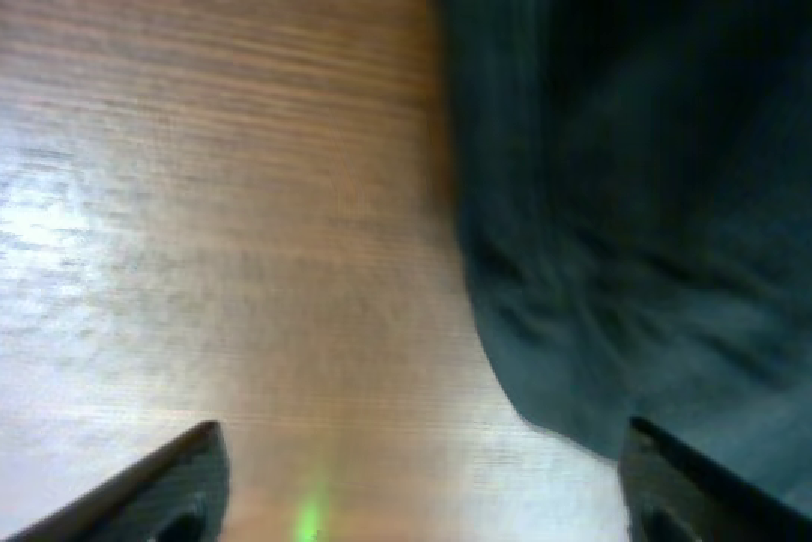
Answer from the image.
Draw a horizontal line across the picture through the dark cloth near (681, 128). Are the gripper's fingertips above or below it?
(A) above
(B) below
B
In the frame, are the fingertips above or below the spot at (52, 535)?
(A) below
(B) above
B
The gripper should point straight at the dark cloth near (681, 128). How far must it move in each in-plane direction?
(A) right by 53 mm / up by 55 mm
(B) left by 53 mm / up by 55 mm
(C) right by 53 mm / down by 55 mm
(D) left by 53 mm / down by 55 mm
A
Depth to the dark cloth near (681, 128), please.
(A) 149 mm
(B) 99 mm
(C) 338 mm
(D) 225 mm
B
